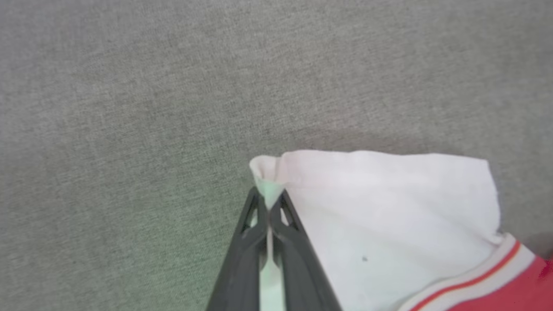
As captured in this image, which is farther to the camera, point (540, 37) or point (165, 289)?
point (540, 37)

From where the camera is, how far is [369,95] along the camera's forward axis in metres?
0.15

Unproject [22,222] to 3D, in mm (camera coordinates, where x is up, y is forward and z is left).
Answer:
(-38, 137, 145)

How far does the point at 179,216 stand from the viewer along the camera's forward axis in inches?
5.51

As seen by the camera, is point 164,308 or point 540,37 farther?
point 540,37

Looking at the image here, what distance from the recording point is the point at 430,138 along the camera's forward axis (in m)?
0.15

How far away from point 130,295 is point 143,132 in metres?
0.09

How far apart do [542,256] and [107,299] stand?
255 mm

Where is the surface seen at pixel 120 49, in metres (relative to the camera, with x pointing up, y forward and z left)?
(0.064, 0.150, 0.094)

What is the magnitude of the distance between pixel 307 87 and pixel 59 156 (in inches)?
5.87

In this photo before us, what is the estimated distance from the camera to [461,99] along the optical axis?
0.16 m

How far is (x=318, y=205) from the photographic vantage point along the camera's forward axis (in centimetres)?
12.7

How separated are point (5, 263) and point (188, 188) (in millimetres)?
115

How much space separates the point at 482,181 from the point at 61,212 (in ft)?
0.77

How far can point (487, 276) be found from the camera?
0.467 feet

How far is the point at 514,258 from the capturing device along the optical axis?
0.14m

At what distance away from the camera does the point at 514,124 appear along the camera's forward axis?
156 millimetres

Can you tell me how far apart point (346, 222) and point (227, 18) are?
138mm

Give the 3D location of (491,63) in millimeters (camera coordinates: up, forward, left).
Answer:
(59, 161, -137)

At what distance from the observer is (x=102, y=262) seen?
136 mm
